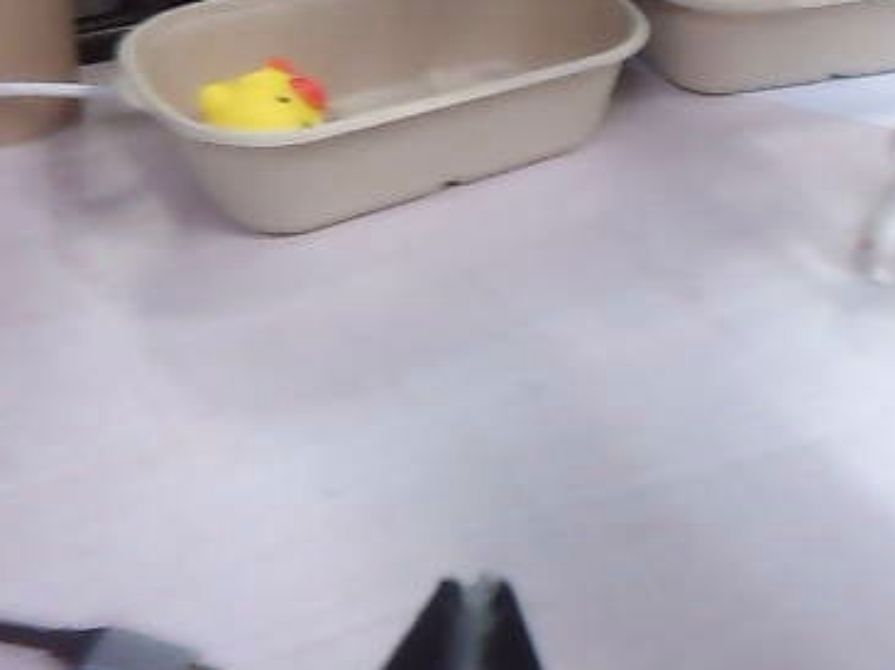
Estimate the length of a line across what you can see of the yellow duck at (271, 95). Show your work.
Physical size ≈ 4.0 cm
Endpoints: (201, 95), (324, 95)
Size in the image = 324 − 201 = 123 px
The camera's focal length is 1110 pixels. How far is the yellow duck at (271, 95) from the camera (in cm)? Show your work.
Depth = focal length × physical size / size in the image = 1110 × 4.0 / 123 = 36.1 cm
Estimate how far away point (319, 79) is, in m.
0.444
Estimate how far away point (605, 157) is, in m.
0.433
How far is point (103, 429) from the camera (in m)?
0.301
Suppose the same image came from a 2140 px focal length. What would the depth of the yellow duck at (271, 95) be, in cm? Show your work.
Depth = focal length × physical size / size in the image = 2140 × 4.0 / 123 = 69.6 cm
